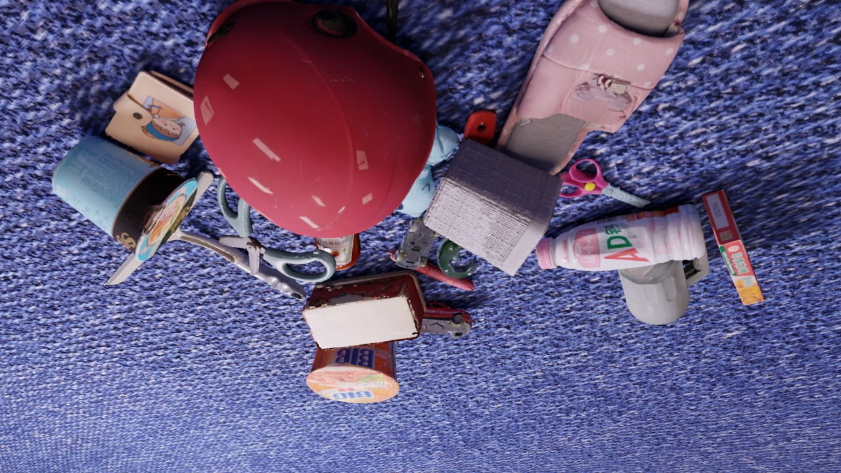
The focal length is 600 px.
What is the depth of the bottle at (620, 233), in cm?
75.9
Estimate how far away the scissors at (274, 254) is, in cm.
73.9
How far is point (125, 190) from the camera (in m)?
0.621
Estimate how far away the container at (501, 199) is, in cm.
63.8
